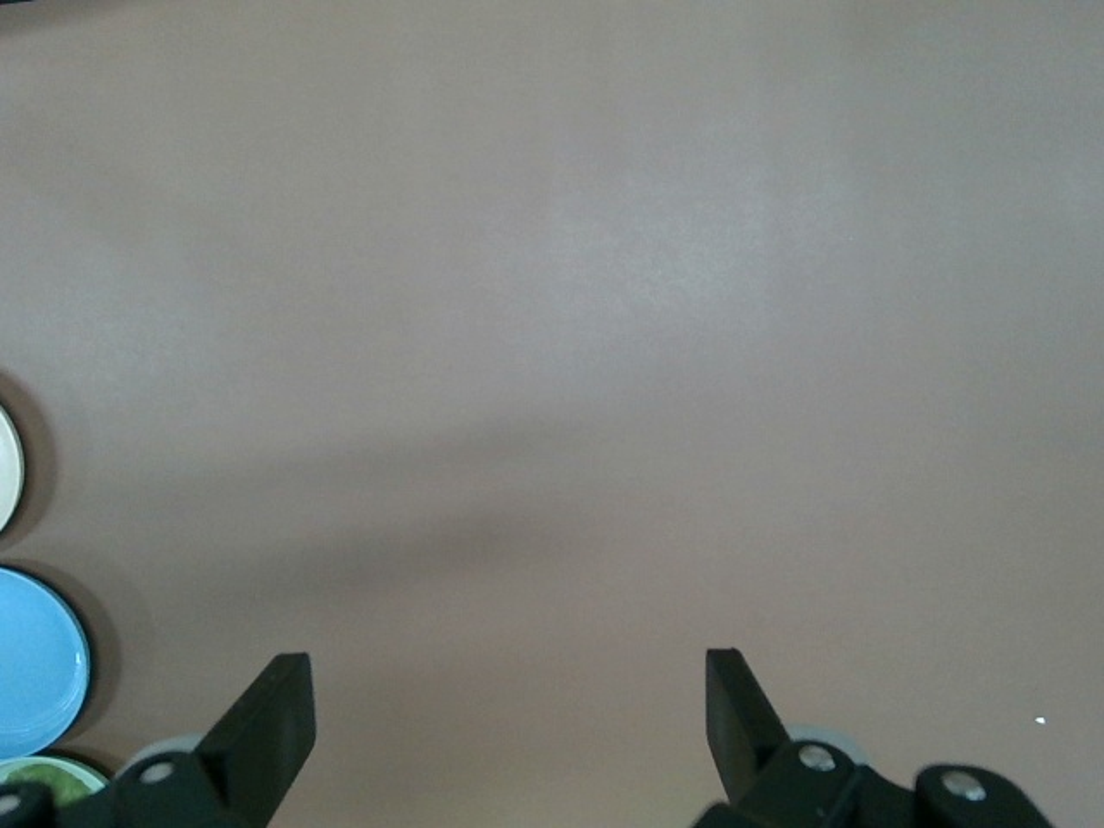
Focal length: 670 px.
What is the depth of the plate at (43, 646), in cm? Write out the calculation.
True size ~ 16.0 cm
Opposite edges: (45, 587), (45, 746)
Apparent size = 746 - 587 = 159 px
Depth = focal length * true size / apparent size = 670 * 16.0 / 159 = 67.4 cm
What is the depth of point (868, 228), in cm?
60.1
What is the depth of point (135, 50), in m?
0.60
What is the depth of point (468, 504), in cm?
63.9
